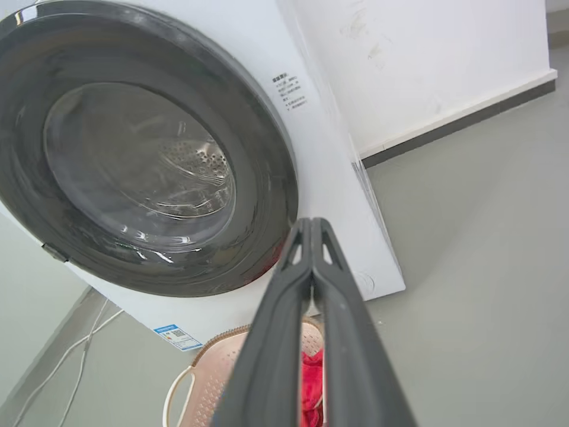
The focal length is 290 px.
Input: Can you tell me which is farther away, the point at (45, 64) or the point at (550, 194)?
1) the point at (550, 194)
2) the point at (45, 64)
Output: 1
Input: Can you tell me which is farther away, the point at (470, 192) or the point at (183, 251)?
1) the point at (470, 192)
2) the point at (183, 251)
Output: 1
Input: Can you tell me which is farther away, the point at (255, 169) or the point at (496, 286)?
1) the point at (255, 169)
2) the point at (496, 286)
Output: 2
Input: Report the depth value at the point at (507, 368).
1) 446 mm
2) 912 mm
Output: 1
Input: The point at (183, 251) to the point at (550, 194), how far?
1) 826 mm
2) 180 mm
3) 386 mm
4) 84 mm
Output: 1
